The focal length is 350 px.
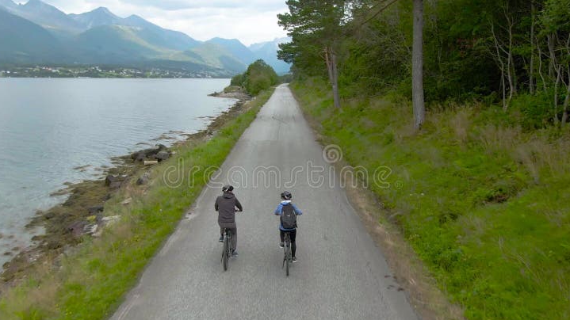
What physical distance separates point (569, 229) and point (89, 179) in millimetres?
25680

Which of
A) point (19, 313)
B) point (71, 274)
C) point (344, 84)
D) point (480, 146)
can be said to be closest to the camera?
point (19, 313)

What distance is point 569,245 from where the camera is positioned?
6.20 metres

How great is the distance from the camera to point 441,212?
9307 mm

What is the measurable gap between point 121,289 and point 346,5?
1964cm

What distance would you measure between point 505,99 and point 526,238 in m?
8.59

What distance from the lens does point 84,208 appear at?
1772 centimetres

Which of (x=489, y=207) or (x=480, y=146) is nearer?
(x=489, y=207)

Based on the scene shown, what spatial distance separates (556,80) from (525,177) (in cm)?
429

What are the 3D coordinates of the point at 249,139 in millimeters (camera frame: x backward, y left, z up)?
(-23762, 2443, 1382)

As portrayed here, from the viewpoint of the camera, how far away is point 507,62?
44.5 ft

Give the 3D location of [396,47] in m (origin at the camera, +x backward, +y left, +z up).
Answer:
(-20.43, -6.55, 6.56)

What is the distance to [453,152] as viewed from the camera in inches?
473

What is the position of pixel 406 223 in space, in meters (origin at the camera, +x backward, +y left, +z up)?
(-9.63, -3.38, -1.78)

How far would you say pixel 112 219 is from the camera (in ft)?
43.0

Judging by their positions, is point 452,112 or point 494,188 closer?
point 494,188

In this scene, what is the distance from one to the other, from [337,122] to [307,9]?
9.47 metres

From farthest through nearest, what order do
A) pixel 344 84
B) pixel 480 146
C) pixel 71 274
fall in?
pixel 344 84 → pixel 480 146 → pixel 71 274

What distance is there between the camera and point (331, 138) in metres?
22.9

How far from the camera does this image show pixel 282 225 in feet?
25.4

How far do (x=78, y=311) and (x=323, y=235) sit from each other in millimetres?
5850

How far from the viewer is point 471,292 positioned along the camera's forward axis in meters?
6.52

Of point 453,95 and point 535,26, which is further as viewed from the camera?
point 453,95
